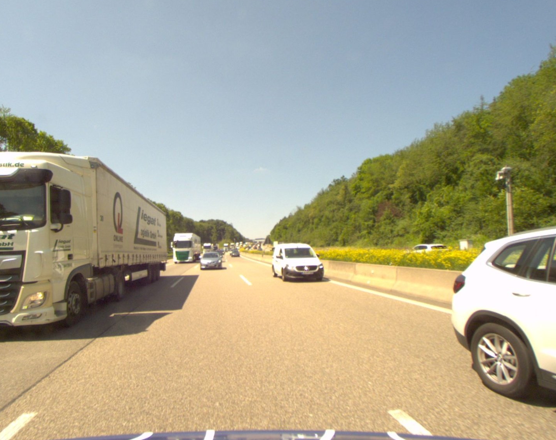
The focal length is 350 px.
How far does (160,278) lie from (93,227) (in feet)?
35.3

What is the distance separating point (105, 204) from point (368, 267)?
10.2 m

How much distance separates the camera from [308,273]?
17666mm

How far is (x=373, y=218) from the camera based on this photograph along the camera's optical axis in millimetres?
84183

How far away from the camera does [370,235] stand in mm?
78850

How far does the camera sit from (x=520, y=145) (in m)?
63.6

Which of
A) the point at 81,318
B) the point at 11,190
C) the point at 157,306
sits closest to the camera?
the point at 11,190

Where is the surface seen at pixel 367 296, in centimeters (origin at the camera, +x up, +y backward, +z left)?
(-253, -1213, -274)

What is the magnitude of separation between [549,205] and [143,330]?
47515 millimetres

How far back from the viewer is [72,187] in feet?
23.4

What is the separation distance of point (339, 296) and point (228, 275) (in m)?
10.8

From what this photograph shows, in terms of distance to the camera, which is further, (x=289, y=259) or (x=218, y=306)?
(x=289, y=259)

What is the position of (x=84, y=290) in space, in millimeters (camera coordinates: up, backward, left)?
(-1592, -7320, 4476)

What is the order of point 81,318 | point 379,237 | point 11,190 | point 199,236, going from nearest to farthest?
1. point 11,190
2. point 81,318
3. point 199,236
4. point 379,237

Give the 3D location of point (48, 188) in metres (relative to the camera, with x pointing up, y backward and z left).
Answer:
(0.60, -5.95, 4.29)

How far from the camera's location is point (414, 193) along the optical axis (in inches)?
3372

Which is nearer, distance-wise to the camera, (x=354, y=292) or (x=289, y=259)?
(x=354, y=292)

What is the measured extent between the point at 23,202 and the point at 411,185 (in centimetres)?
8737

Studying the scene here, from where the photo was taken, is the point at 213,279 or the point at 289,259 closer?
the point at 289,259

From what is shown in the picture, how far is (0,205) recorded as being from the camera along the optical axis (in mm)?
7134

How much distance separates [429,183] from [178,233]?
60.4 m

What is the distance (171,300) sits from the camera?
445 inches

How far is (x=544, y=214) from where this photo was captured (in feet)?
139
